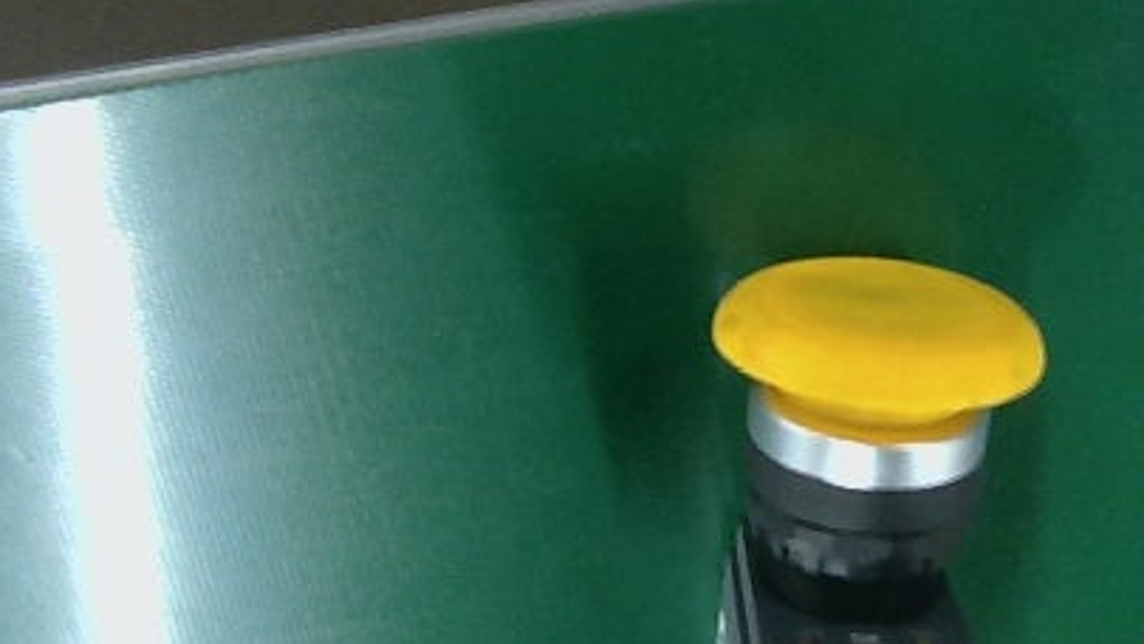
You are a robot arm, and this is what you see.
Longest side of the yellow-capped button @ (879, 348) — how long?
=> I'd guess 4.0cm.
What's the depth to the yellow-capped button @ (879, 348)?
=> The camera is 15.7cm from the yellow-capped button @ (879, 348).
